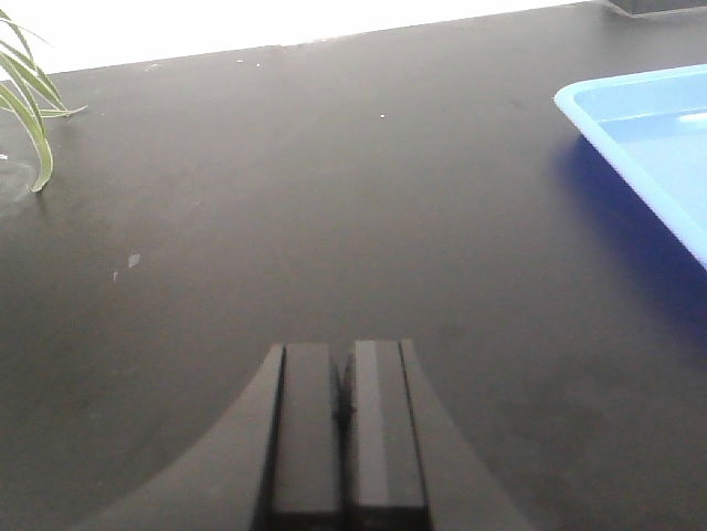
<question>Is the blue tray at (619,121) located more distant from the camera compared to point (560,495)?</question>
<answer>Yes.</answer>
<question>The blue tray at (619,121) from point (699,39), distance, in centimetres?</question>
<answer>About 23.3 cm.</answer>
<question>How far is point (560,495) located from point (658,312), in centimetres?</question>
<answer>About 12.0 cm.</answer>
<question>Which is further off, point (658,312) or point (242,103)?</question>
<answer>Point (242,103).</answer>
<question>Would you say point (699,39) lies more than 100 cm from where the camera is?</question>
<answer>No.</answer>
